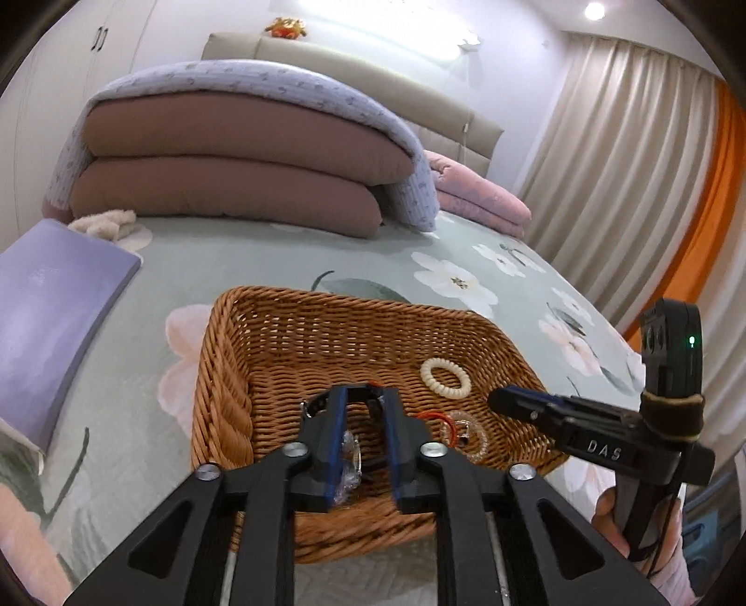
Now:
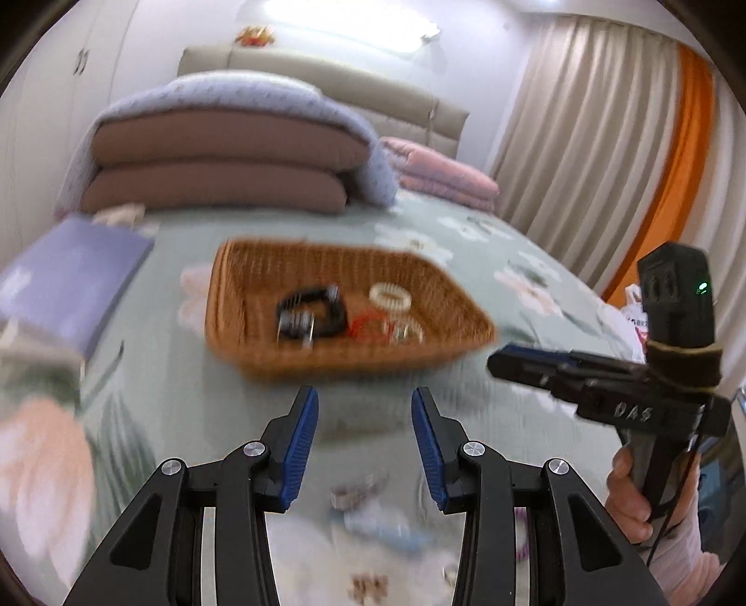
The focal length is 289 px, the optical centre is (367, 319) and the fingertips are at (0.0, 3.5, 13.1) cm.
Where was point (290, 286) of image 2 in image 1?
[317, 359]
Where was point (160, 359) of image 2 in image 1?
[135, 468]
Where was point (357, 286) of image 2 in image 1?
[405, 361]
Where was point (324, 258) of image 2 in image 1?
[365, 319]
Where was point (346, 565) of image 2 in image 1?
out of view
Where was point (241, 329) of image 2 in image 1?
[246, 431]
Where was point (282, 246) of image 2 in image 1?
[309, 299]
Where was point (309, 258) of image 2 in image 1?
[345, 317]
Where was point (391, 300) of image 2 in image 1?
[448, 383]
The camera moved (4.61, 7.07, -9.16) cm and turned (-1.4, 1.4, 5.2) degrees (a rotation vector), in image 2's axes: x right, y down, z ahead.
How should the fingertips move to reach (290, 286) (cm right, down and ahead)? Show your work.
Same point in image 1: (317, 359)
Lens distortion: small
Without the rotation = (317, 359) rotated by (1.4, -1.4, -5.2) degrees = (313, 357)
Disparity in y = 357 - 286 = 71 px
Pixels from centre = 357 - 319 = 38 px
Depth = (focal length * move down - pixels from centre * move ahead) / disparity = (289 * 7.07 - 38 * (-9.16)) / 71 = (2043.23 - (-348.08)) / 71 = 2391.31 / 71 = 33.7 cm
Right of the camera: about -9.2 cm
Down from the camera: about -3.9 cm
From the fingertips = (right, down, depth) - fingertips = (-9.2, -3.9, 33.7) - (0.0, 3.5, 13.1) = (-9.2, -7.4, 20.6) cm
Would closing now pinch that exact spot? no
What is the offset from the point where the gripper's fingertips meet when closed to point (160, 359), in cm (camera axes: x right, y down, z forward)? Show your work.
Same point in image 1: (135, 468)
Lens distortion: too large to triangulate
Depth by eye: about 21.5 cm
Right of the camera: about -19.2 cm
Down from the camera: about 3.8 cm
From the fingertips = (right, down, depth) - fingertips = (-19.2, 3.8, 21.5) - (0.0, 3.5, 13.1) = (-19.2, 0.3, 8.4) cm
Would closing now pinch that exact spot? no
